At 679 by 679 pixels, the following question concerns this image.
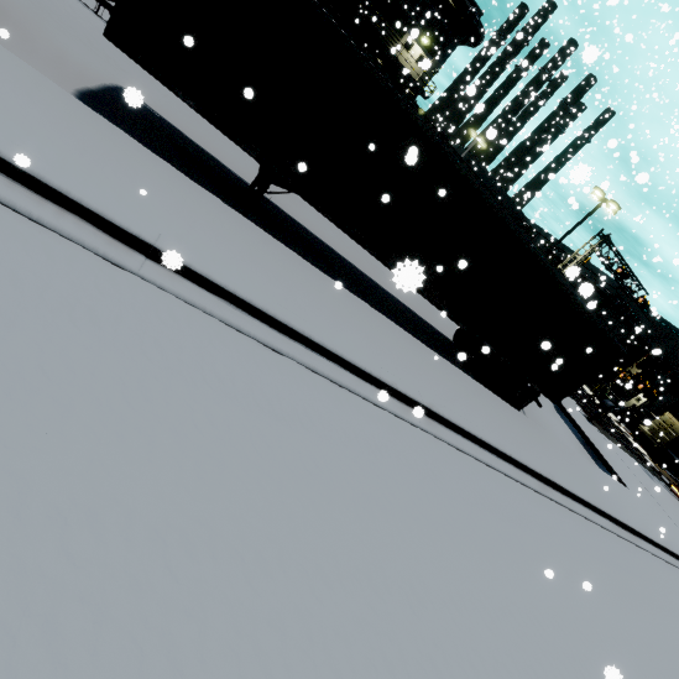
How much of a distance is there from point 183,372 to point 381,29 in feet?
127

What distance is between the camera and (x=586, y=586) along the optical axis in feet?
20.1

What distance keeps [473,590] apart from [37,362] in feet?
17.1

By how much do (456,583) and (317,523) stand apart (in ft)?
7.08

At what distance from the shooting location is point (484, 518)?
247 inches

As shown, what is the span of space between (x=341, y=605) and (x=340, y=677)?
516mm

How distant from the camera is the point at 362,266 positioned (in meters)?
13.5

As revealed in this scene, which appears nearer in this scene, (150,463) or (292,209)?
(150,463)

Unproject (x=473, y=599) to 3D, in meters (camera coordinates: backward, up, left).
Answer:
(-4.64, -3.15, -1.62)

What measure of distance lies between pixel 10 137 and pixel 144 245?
5.45ft

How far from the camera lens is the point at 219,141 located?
39.7 feet

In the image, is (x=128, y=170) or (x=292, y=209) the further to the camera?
(x=292, y=209)

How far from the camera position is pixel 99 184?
4992 mm

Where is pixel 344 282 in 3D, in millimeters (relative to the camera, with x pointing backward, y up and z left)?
(-10807, 1521, -151)

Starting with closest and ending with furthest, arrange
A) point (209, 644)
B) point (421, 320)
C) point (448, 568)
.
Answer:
point (209, 644) → point (448, 568) → point (421, 320)

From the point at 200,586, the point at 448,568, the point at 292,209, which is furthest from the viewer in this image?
the point at 292,209

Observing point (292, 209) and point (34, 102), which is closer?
point (34, 102)

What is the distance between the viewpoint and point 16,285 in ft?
11.4

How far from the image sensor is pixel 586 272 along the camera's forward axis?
173 feet

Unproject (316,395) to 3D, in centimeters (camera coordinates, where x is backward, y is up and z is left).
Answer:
(-547, -78, 32)

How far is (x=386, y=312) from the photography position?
38.1 ft

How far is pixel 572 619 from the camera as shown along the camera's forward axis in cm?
595

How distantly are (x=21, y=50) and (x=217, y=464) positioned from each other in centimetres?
857
